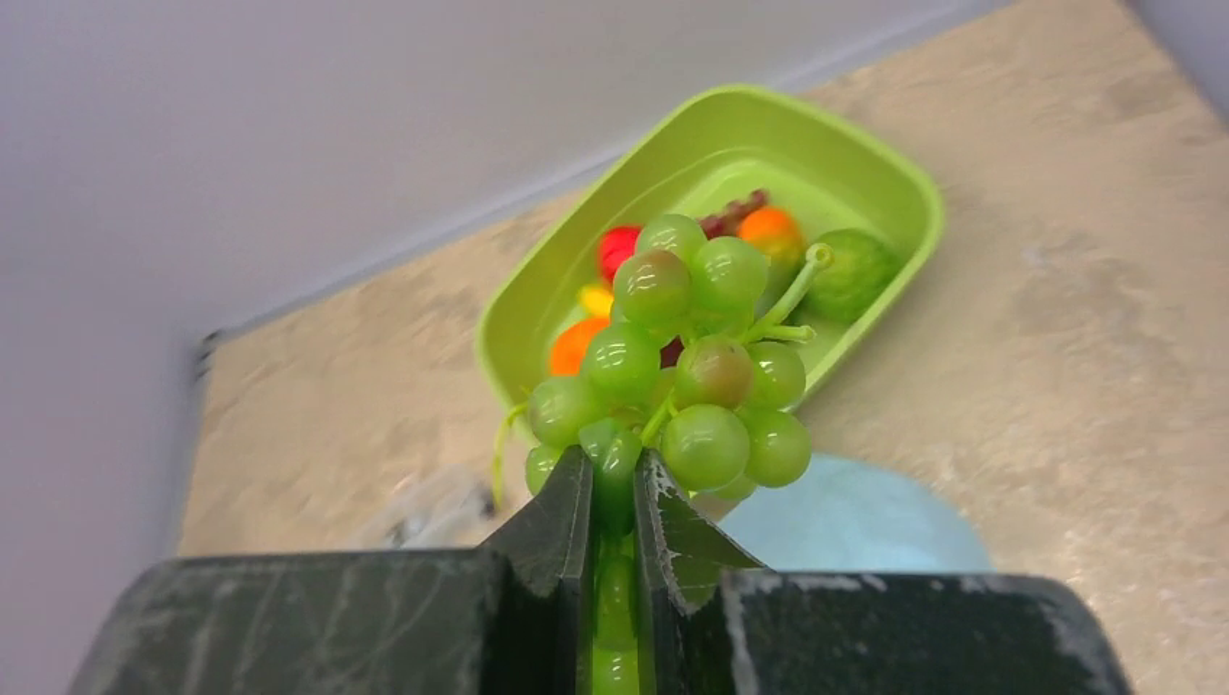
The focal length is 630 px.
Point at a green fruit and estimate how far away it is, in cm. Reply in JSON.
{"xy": [851, 283], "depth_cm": 46.2}
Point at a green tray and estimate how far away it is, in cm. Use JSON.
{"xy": [744, 141], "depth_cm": 59.7}
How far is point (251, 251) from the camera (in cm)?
77.7
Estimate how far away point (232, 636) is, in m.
0.031
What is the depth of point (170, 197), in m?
0.682
